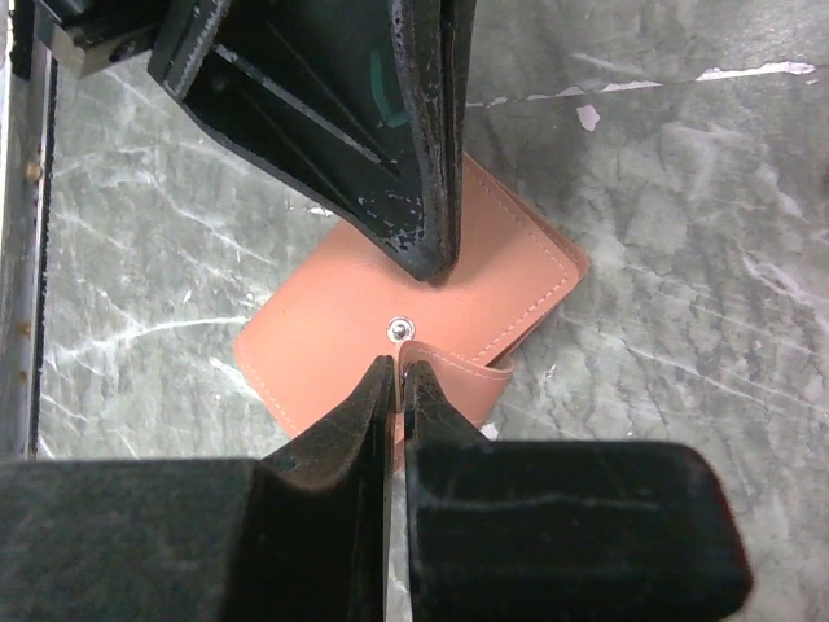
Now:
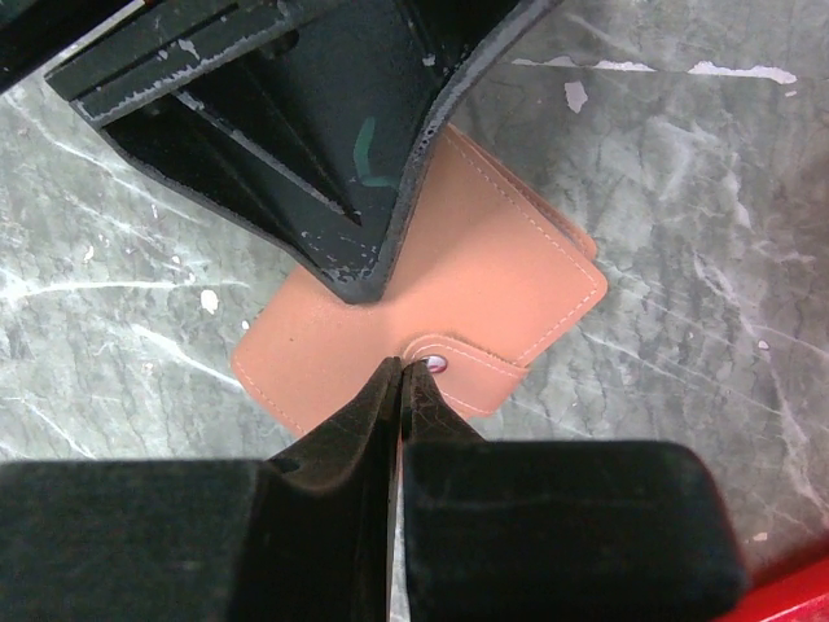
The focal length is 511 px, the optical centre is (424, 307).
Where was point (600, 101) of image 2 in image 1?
[612, 118]
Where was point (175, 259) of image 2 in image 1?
[249, 296]
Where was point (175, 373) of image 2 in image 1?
[238, 404]
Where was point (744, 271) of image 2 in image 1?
[807, 265]
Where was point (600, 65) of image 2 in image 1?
[607, 88]
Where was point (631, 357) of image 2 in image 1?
[689, 373]
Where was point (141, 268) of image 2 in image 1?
[223, 306]
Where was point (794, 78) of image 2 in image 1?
[812, 67]
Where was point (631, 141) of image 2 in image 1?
[649, 148]
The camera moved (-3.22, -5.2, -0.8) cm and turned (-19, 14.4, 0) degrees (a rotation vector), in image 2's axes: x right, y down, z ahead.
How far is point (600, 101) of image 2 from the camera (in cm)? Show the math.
Match in image 1: (612, 118)
Lens distortion: small
With the camera's turn undone = (612, 118) rotated by (19, -14.4, 0) degrees = (498, -90)
Shift in y = -90 - 101 = -191 px
Pixels from centre = -90 - 307 = -397 px
Depth = (focal length * move down - pixels from centre * move ahead) / shift = (511 * (-5.2) - (-397) * (-0.8)) / (-191) = (-2657.2 - 317.6) / (-191) = -2974.8 / (-191) = 15.6 cm
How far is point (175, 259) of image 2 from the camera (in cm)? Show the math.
Match in image 1: (249, 296)
Lens distortion: small
With the camera's turn undone = (249, 296) rotated by (19, -14.4, 0) degrees = (67, 103)
Shift in y = 103 - 259 = -156 px
Pixels from centre = 103 - 307 = -204 px
Depth = (focal length * move down - pixels from centre * move ahead) / shift = (511 * (-5.2) - (-204) * (-0.8)) / (-156) = (-2657.2 - 163.2) / (-156) = -2820.4 / (-156) = 18.1 cm
